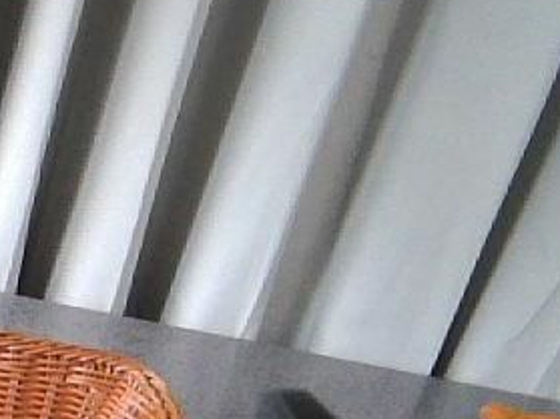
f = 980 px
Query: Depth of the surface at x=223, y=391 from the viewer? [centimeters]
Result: 74.4cm.
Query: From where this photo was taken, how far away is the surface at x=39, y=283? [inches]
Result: 32.7in.
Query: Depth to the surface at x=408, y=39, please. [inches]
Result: 33.2in.
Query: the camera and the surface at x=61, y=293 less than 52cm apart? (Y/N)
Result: N.
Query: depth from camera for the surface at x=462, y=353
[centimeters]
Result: 95.4cm.
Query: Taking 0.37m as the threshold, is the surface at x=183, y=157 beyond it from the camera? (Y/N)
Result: Y.
